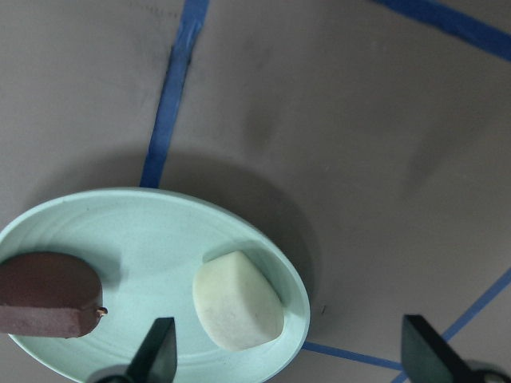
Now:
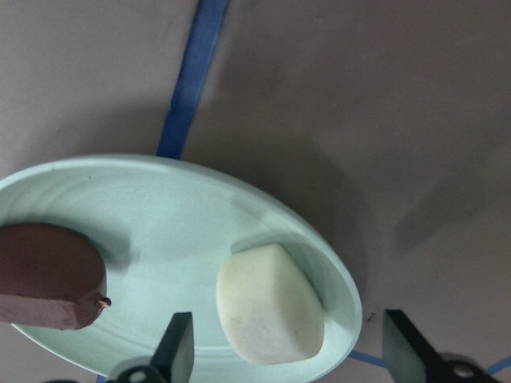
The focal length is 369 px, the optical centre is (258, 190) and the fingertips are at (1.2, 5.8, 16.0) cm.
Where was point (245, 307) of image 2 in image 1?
[215, 300]
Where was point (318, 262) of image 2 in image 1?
[272, 263]
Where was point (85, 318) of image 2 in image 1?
[87, 326]
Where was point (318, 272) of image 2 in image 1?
[273, 271]
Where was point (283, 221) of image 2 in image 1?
[241, 231]
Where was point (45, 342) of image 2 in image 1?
[48, 361]
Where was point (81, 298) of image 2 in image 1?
[84, 306]
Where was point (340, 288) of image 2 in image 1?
[290, 282]
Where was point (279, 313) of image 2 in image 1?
[242, 301]
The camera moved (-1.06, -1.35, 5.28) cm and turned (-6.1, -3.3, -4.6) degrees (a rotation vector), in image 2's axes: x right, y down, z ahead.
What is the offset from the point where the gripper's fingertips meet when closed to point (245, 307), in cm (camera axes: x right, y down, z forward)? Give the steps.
Match in image 1: (215, 300)
Lens distortion: small
Corrected for the turn = (215, 300) rotated by (6.1, 3.3, 4.6) degrees = (230, 255)
Parallax in y = 255 - 307 = -52 px
Pixels from centre = 255 - 190 = 65 px
Depth = (focal length * move down - pixels from centre * move ahead) / parallax = (369 * (-1.35) - 65 * 5.28) / (-52) = (-498.15 - 343.2) / (-52) = -841.35 / (-52) = 16.2 cm
Right of the camera = (x - centre x) * depth / focal length = (245 - 258) * 16.2 / 369 = -0.6 cm
Down from the camera = (y - centre y) * depth / focal length = (307 - 190) * 16.2 / 369 = 5.1 cm
Offset = (right, down, depth) - fingertips = (-0.6, 5.1, 16.2) - (1.2, 5.8, 16.0) = (-1.8, -0.7, 0.2) cm
Would closing now pinch that exact spot? yes
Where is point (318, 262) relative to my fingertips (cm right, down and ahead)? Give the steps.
Match in image 1: (272, 263)
Lens distortion: small
Corrected for the turn = (272, 263) rotated by (6.1, 3.3, 4.6) degrees = (289, 225)
Parallax in y = 225 - 262 = -37 px
Pixels from centre = 225 - 190 = 35 px
Depth = (focal length * move down - pixels from centre * move ahead) / parallax = (369 * (-1.35) - 35 * 5.28) / (-37) = (-498.15 - 184.8) / (-37) = -682.95 / (-37) = 18.5 cm
Right of the camera = (x - centre x) * depth / focal length = (318 - 258) * 18.5 / 369 = 3.0 cm
Down from the camera = (y - centre y) * depth / focal length = (262 - 190) * 18.5 / 369 = 3.6 cm
Offset = (right, down, depth) - fingertips = (3.0, 3.6, 18.5) - (1.2, 5.8, 16.0) = (1.8, -2.2, 2.5) cm
Would closing now pinch that exact spot? no
